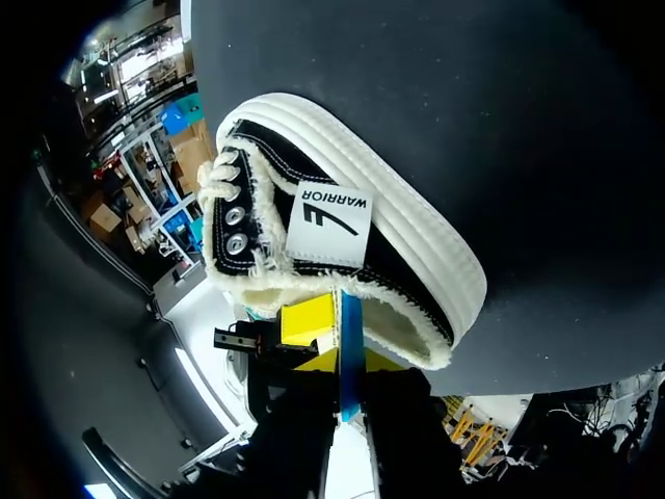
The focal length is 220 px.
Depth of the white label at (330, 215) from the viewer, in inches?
about 3.7 in

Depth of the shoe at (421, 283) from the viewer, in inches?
about 3.7 in

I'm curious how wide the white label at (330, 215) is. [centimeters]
about 3.5 cm

